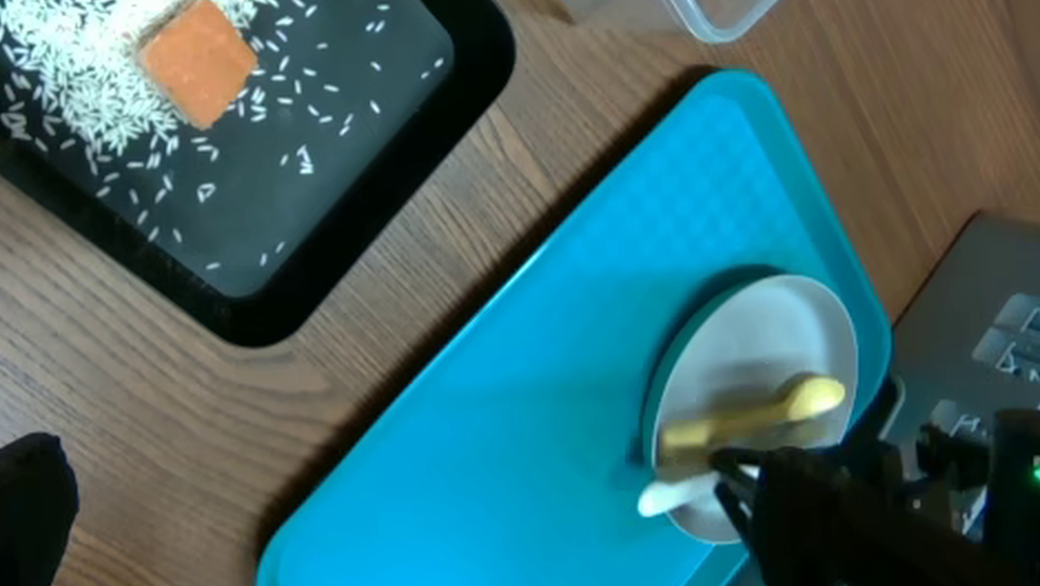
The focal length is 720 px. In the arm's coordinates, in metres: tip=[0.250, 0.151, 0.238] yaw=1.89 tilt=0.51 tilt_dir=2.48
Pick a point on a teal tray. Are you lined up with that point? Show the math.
Teal tray: pixel (468, 516)
Spot straight below the gripper: (178, 201)
Gap right in the picture ~ 0.150 m
Gap up in the picture ~ -0.191 m
Picture right, in the arm's axes = (cos(yaw), sin(yaw)) = (cos(1.89), sin(1.89)) = (-0.314, 0.949)
Picture up, in the arm's axes = (-sin(yaw), cos(yaw)) = (-0.949, -0.314)
Move = gap right * picture right + gap up * picture up = 0.150 * (-0.314, 0.949) + (-0.191) * (-0.949, -0.314) = (0.134, 0.202) m
Target = tip + move = (0.250, 0.151) + (0.134, 0.202) = (0.384, 0.353) m
Distance to move = sqrt(0.134**2 + 0.202**2) = 0.242 m
Lined up (within 0.02 m)? 0.242 >= 0.02, so no
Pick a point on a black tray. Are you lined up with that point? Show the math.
Black tray: pixel (251, 296)
Spot straight below the gripper: (178, 201)
Gap right in the picture ~ 0.030 m
Gap up in the picture ~ -0.046 m
Picture right, in the arm's axes = (cos(yaw), sin(yaw)) = (cos(1.89), sin(1.89)) = (-0.314, 0.949)
Picture up, in the arm's axes = (-sin(yaw), cos(yaw)) = (-0.949, -0.314)
Move = gap right * picture right + gap up * picture up = 0.030 * (-0.314, 0.949) + (-0.046) * (-0.949, -0.314) = (0.034, 0.043) m
Target = tip + move = (0.250, 0.151) + (0.034, 0.043) = (0.284, 0.194) m
Distance to move = sqrt(0.034**2 + 0.043**2) = 0.055 m
Lined up (within 0.02 m)? 0.055 >= 0.02, so no
